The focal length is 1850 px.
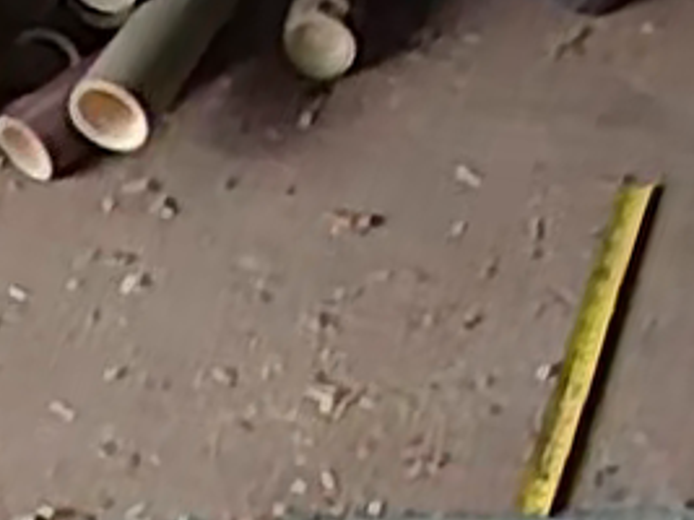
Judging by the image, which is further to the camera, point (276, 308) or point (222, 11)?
point (222, 11)

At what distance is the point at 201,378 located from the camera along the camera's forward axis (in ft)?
3.543

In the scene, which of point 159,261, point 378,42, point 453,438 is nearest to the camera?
point 453,438

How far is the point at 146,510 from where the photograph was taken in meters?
0.999

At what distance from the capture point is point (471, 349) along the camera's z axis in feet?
3.568

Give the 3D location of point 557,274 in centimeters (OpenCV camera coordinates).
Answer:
(12.9, 0.9, 113.2)

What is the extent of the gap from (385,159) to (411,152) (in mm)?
19

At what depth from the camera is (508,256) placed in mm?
1147

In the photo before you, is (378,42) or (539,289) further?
(378,42)

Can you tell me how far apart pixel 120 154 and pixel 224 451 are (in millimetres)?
264

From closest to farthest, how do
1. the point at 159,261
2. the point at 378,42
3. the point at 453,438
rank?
the point at 453,438
the point at 159,261
the point at 378,42

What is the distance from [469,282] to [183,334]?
17.7 centimetres

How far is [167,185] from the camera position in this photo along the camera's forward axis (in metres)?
1.216

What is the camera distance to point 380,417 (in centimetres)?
105.2

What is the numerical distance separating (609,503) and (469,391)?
0.117m

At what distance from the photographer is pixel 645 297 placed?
3.633 ft

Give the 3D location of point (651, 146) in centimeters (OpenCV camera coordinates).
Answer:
(20.0, -7.4, 122.6)

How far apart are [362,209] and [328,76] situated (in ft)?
0.466

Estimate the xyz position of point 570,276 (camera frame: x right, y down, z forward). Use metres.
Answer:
(0.136, 0.010, 1.130)

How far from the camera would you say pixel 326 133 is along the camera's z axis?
124.9cm

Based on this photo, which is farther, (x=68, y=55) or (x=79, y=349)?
(x=68, y=55)

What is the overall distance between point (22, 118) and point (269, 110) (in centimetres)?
17.1

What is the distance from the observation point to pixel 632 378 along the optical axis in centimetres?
106.7
